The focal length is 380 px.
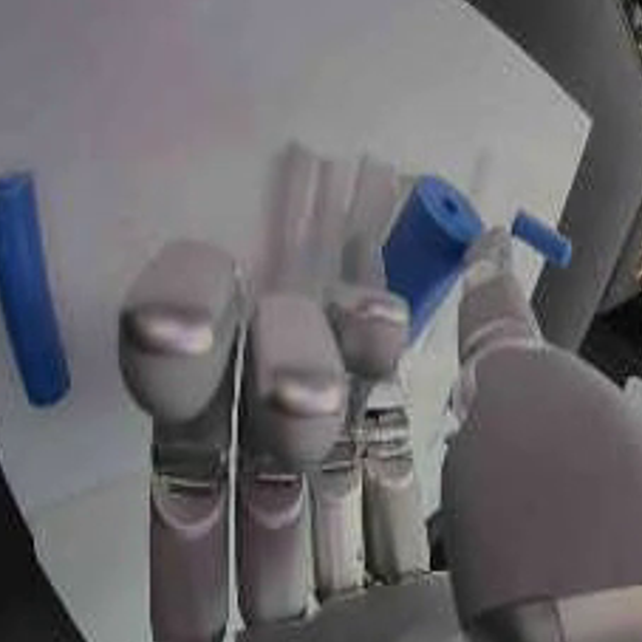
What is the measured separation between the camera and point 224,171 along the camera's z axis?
130 mm

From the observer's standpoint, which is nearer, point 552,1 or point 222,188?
point 222,188

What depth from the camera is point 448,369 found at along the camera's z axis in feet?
0.911

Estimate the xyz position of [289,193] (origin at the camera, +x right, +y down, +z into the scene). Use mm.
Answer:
(-13, -39, 147)

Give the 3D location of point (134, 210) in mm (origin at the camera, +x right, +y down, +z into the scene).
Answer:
(-61, -28, 118)

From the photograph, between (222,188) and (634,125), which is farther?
(634,125)

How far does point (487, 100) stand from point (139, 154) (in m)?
0.170

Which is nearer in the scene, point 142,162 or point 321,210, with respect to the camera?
point 142,162

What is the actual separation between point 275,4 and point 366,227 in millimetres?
88

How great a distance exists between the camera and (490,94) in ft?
0.596

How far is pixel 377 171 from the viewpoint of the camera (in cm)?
16.5

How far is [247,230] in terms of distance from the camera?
144 mm

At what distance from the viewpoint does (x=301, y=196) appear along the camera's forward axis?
150mm

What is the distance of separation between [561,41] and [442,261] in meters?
0.177

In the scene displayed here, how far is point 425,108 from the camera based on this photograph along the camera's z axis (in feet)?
0.536

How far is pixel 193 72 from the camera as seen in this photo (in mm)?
110

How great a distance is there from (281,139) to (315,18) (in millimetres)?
37

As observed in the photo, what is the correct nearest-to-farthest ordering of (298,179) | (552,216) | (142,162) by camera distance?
(142,162), (298,179), (552,216)

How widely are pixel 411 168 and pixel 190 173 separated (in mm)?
102

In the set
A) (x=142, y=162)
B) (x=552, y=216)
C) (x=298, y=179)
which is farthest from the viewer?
(x=552, y=216)

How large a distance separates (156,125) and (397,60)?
0.314ft

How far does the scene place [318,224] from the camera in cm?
16.0

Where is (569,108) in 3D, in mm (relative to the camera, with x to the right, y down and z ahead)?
(183, -139, 235)
